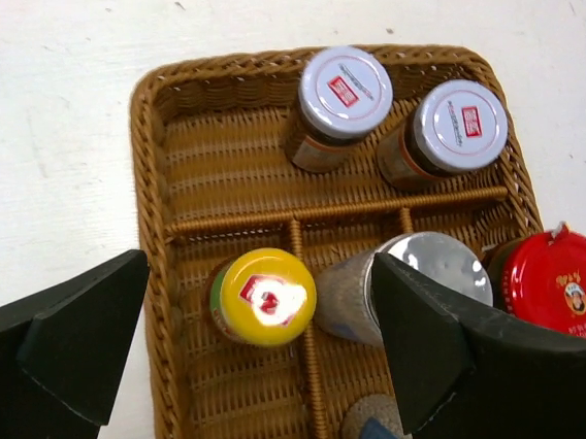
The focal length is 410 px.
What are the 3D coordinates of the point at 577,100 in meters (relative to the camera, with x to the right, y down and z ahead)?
(0.290, -0.122, 0.425)

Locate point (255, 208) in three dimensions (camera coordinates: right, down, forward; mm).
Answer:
(-32, -9, 338)

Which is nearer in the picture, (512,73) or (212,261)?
(212,261)

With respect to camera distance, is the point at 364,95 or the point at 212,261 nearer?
the point at 364,95

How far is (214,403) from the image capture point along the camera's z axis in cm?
30.1

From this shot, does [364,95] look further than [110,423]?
No

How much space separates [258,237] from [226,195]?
44 millimetres

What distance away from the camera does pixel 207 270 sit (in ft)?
1.049

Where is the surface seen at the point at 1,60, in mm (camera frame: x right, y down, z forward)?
(-253, -138, 333)

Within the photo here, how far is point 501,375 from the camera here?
66 millimetres

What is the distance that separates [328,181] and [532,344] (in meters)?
0.292

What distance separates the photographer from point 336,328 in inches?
10.57

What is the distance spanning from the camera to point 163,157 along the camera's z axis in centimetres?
31.9

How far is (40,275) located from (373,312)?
259 millimetres

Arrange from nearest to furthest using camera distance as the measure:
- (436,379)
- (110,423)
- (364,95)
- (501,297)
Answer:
(436,379)
(501,297)
(364,95)
(110,423)

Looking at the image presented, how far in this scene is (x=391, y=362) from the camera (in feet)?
0.417

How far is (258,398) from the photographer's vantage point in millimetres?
308

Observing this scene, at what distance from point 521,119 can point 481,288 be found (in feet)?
0.944

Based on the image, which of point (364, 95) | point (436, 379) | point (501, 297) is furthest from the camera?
point (364, 95)

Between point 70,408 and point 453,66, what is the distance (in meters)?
0.355

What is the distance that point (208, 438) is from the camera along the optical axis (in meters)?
0.295

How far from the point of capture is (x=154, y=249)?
0.876ft

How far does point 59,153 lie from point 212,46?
165 millimetres
